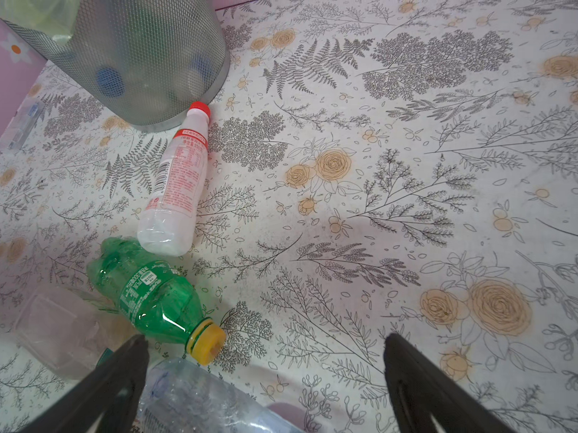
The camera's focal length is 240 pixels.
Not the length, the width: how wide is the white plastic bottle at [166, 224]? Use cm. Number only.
5.2
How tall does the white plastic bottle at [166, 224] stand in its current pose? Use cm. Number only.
6.5
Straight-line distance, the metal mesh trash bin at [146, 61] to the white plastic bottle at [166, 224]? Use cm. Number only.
19.8
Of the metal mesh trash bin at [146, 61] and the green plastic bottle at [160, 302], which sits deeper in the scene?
metal mesh trash bin
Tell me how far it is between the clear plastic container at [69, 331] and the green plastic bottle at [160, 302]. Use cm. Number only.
9.9
